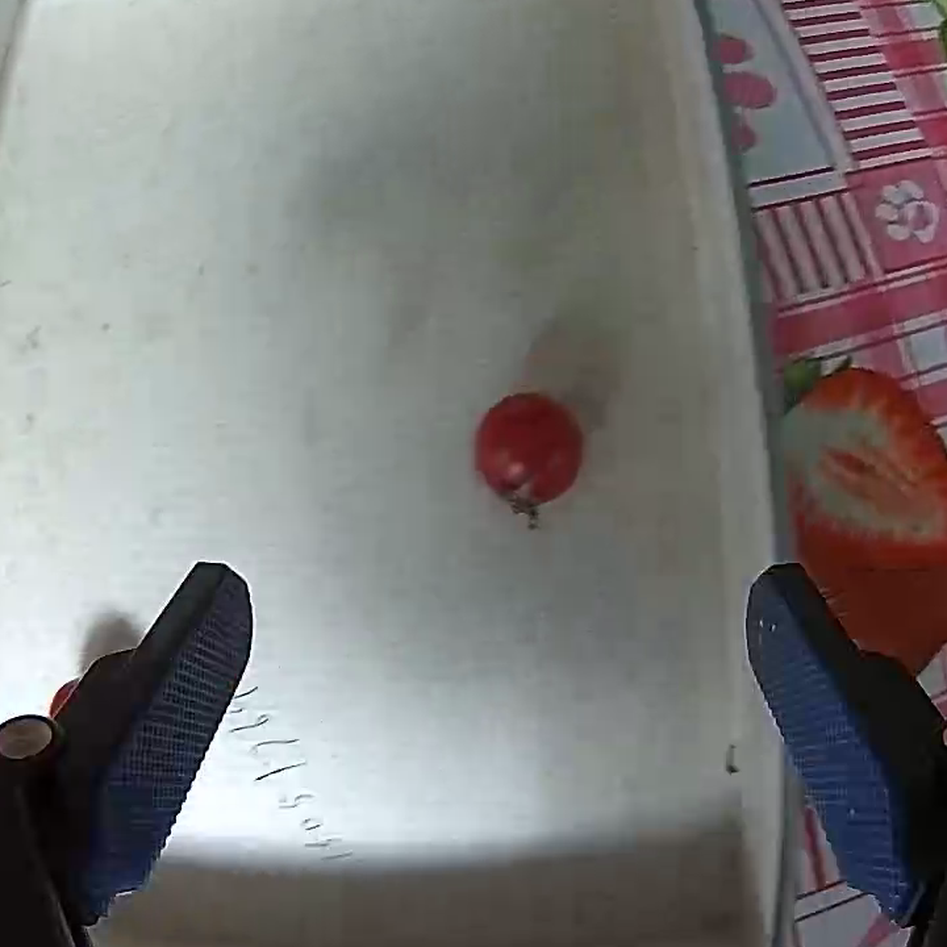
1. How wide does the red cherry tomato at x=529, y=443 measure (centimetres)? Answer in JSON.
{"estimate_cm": 2.3}
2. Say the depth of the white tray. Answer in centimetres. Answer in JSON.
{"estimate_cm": 20.1}
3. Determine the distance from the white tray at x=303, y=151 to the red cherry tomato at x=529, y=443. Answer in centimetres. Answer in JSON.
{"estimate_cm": 9.7}
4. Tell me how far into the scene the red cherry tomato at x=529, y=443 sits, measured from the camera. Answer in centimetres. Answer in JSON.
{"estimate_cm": 16.5}
